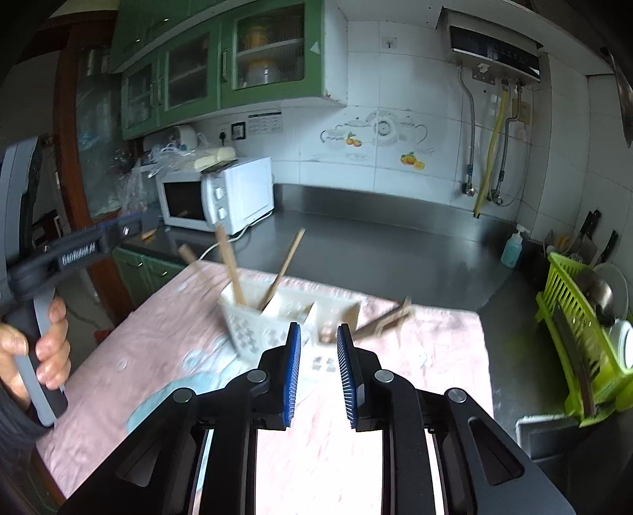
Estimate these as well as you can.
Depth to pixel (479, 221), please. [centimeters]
Pixel (479, 221) sits 83.2 centimeters from the camera.

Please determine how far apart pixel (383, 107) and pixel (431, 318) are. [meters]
distance from pixel (383, 107) to pixel (431, 318) is roughly 0.780 meters

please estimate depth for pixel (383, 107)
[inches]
In camera coordinates, pixel (383, 107) has a depth of 29.9 inches.

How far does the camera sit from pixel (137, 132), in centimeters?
From the viewpoint of this photo, pixel (137, 132) is 79.7 centimeters away.

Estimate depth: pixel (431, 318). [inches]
Seen from the camera, pixel (431, 318) lies at a depth of 19.1 inches.

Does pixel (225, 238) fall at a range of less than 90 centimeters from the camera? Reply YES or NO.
YES

